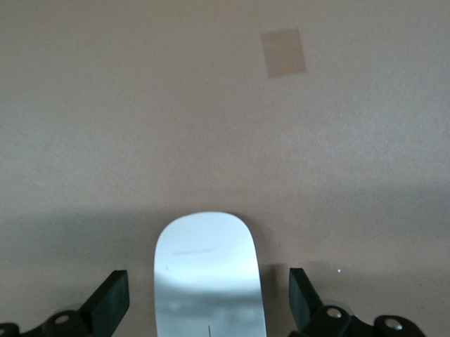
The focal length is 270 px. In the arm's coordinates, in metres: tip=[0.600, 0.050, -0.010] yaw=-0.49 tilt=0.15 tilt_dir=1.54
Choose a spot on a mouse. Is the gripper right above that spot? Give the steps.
Mouse: at (208, 277)
Spot straight below the gripper: (210, 274)
Gap right in the picture: about 0.001 m
Gap up in the picture: about 0.004 m
Picture right, in the arm's axes = (cos(yaw), sin(yaw)) = (cos(-0.49), sin(-0.49)) = (0.882, -0.471)
Picture up, in the arm's axes = (-sin(yaw), cos(yaw)) = (0.471, 0.882)
Move = gap right * picture right + gap up * picture up = 0.001 * (0.882, -0.471) + 0.004 * (0.471, 0.882) = (0.003, 0.003) m
New position = tip + move = (0.600, 0.050) + (0.003, 0.003) = (0.603, 0.053) m
Distance to move = sqrt(0.003^2 + 0.003^2) = 0.004 m
Lined up (within 0.02 m)? 0.004 < 0.02, so yes
